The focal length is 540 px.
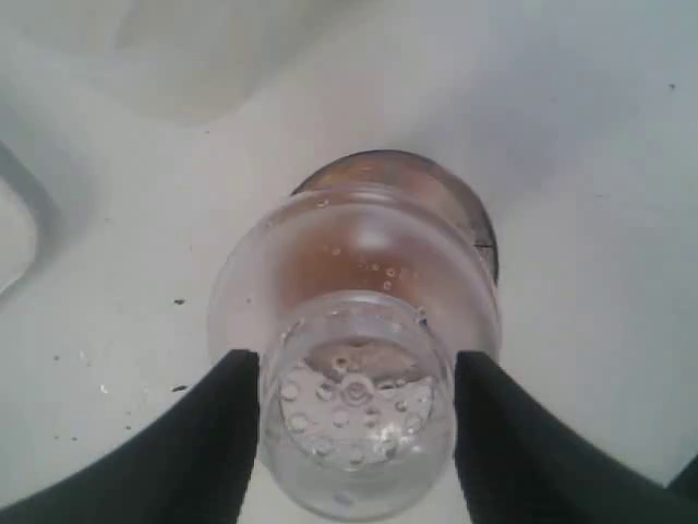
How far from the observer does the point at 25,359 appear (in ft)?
1.064

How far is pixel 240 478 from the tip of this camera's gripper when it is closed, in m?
0.031

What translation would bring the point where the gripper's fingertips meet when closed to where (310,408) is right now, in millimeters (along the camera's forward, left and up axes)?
(-4, 10, -5)

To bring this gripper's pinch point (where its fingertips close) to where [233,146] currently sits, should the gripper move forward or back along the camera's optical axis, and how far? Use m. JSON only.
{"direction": "forward", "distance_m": 0.210}

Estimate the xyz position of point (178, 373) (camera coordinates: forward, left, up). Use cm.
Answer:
(32.7, 10.3, -8.2)

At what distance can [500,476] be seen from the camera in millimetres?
89

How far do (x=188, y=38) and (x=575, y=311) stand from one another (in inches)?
11.54

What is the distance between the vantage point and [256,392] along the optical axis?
0.112 metres

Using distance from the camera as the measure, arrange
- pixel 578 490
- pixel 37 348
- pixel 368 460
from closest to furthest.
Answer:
1. pixel 578 490
2. pixel 368 460
3. pixel 37 348

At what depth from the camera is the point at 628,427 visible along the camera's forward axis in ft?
1.130

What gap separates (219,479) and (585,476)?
0.183 ft

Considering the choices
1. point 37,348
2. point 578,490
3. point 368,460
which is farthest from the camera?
point 37,348

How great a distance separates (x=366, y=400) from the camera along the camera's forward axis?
4.55 inches

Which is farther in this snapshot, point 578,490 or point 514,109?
point 514,109

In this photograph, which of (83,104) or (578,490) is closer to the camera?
(578,490)

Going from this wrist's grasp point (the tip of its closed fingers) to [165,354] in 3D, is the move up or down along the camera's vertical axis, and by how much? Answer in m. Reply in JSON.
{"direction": "down", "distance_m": 0.039}

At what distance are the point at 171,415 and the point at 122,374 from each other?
268mm

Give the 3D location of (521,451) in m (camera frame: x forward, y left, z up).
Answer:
(0.079, -0.025, -0.031)

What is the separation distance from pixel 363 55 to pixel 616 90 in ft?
0.529

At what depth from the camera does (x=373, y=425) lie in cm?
11.6

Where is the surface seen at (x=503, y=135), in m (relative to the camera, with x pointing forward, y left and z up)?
(0.337, -0.097, 0.064)

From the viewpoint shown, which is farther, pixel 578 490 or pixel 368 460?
pixel 368 460

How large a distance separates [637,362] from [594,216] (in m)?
0.096

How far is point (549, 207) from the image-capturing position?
1.113 ft

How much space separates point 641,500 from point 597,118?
1.051 feet

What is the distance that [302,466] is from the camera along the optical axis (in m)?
0.117

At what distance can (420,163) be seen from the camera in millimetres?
318
